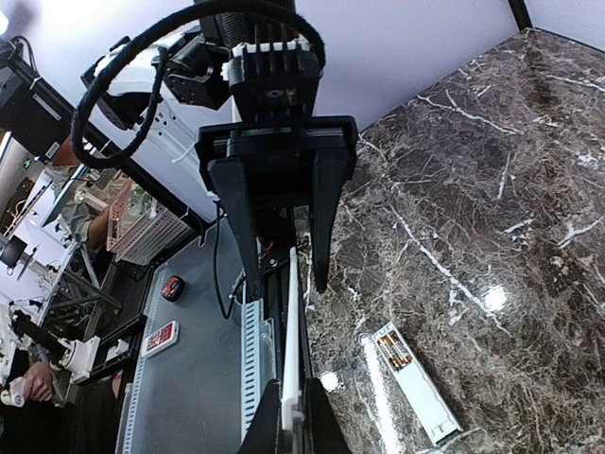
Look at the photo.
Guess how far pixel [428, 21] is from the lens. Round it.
Looks like 57 cm.

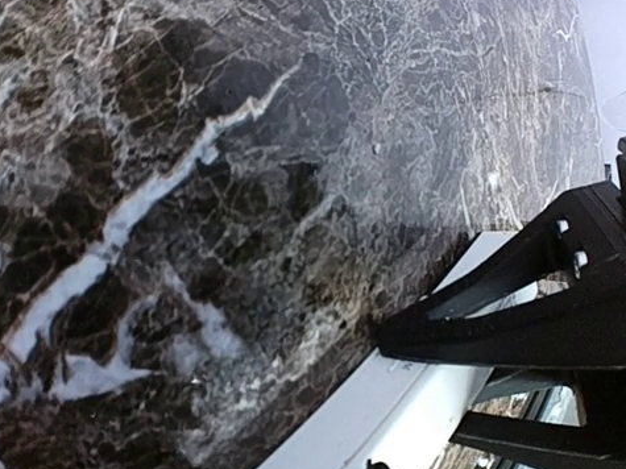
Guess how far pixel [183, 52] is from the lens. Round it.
Looks like 9 cm.

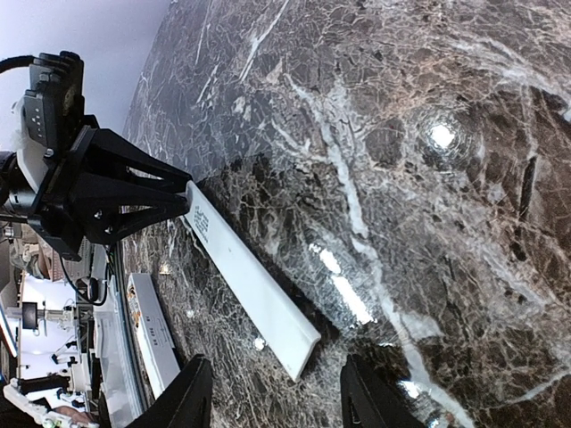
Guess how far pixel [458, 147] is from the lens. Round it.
Looks like 8 cm.

